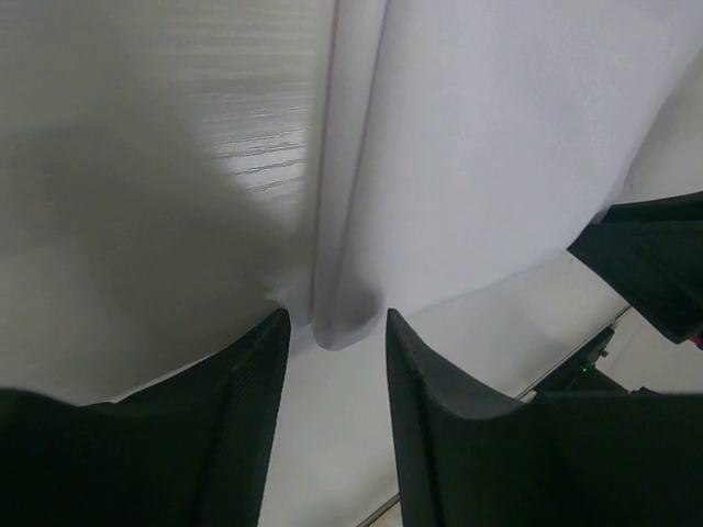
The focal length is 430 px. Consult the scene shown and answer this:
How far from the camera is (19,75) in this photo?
0.07 meters

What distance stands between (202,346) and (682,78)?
32.0 cm

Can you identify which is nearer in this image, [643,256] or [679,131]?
[643,256]

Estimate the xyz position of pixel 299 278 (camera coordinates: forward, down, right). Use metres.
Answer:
(0.144, 0.004, -0.017)

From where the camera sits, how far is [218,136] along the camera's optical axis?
100 mm

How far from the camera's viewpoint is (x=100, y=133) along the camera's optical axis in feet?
0.28

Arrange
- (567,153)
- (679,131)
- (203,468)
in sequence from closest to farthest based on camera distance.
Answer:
(203,468) < (567,153) < (679,131)

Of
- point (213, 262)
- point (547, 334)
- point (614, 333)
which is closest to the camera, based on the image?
point (213, 262)

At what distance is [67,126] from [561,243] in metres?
0.25

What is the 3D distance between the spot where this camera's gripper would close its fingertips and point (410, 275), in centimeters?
4.2

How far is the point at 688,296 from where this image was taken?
0.728ft

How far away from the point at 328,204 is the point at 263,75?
1.70 inches

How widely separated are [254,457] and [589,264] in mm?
220

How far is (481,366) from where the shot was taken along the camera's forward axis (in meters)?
0.32

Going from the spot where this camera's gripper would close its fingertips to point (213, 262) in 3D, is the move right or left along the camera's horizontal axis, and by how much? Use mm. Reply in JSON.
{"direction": "left", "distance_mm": 32}

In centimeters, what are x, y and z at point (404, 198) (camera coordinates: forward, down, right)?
(14.6, -2.3, 1.8)

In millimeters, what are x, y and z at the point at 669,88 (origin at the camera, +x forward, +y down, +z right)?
(262, -110, 195)

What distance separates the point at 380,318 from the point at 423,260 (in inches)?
1.19

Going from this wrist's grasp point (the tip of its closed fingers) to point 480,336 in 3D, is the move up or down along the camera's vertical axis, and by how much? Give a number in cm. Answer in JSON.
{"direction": "down", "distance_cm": 2.9}

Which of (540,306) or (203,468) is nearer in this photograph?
(203,468)

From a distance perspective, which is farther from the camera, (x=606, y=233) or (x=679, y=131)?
(x=679, y=131)

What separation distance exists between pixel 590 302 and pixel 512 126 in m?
0.33

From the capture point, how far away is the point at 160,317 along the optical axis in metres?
0.12

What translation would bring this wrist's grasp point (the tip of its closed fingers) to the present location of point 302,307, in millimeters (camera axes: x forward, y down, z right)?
(3, -2, -11)

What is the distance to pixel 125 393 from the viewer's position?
0.12 metres

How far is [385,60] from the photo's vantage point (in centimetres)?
11.3

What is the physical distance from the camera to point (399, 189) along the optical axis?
0.464ft
